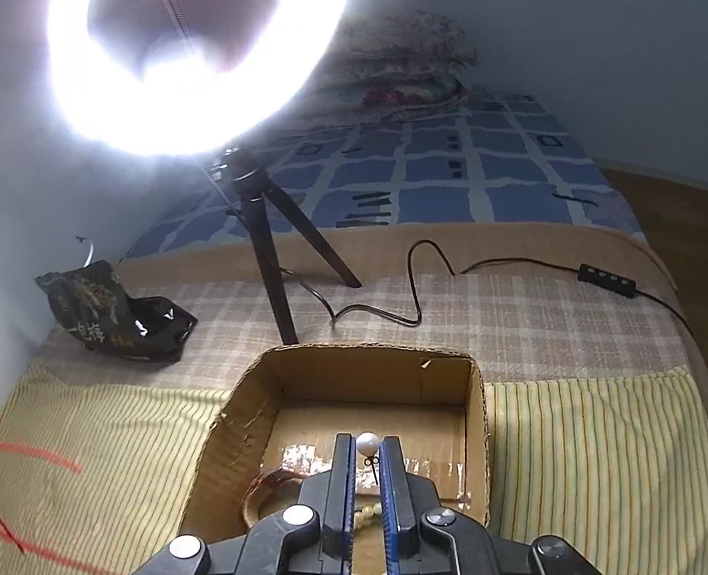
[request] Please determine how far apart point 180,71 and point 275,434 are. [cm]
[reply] 31.0 centimeters.
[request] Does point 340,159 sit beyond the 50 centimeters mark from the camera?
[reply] Yes.
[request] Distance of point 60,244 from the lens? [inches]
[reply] 22.2 inches.
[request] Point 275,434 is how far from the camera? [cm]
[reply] 27.6 centimeters.
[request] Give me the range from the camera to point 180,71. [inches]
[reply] 9.1 inches.
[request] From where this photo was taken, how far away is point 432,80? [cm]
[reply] 86.1 centimeters.
